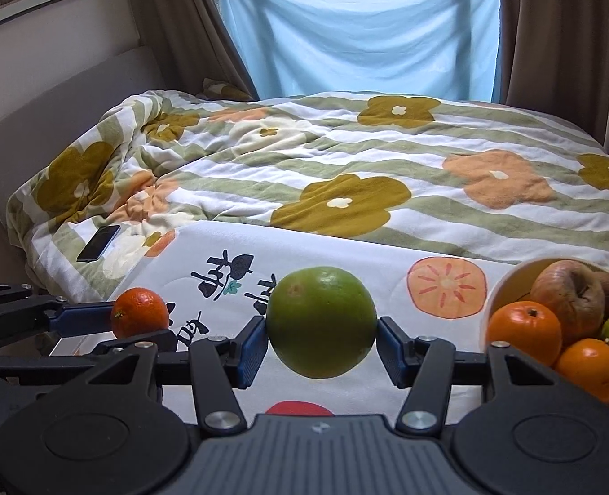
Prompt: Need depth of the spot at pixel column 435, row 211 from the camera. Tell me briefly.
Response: 25.5 inches from the camera.

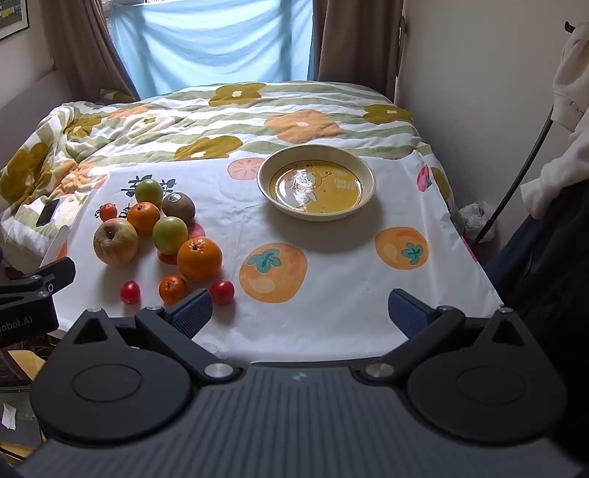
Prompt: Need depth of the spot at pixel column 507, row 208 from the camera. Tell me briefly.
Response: 27.6 inches from the camera.

